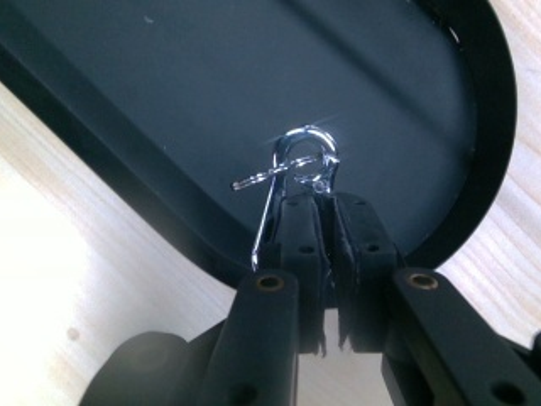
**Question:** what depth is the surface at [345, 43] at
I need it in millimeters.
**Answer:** approx. 165 millimeters

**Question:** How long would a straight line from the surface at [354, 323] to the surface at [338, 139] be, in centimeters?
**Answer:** approx. 10.6 centimeters

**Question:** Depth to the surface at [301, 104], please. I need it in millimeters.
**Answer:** approx. 169 millimeters

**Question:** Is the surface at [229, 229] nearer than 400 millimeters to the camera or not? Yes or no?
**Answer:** yes

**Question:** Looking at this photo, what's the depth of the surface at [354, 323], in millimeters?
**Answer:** approx. 80 millimeters

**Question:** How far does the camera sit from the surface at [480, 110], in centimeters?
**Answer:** approx. 16.0 centimeters

